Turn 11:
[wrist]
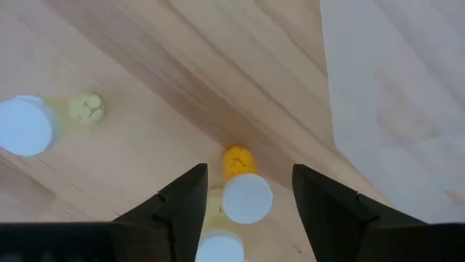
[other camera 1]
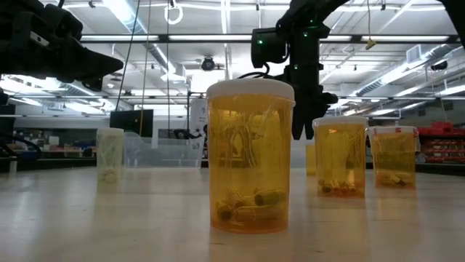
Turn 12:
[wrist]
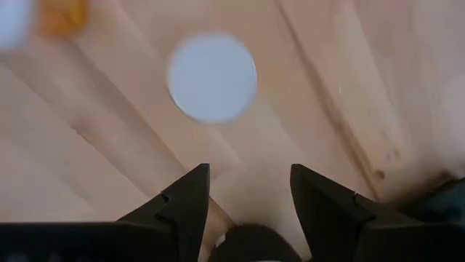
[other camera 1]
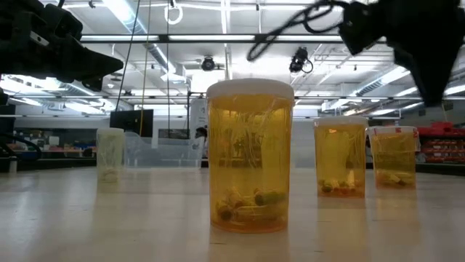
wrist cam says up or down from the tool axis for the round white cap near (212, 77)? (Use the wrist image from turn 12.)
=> Up
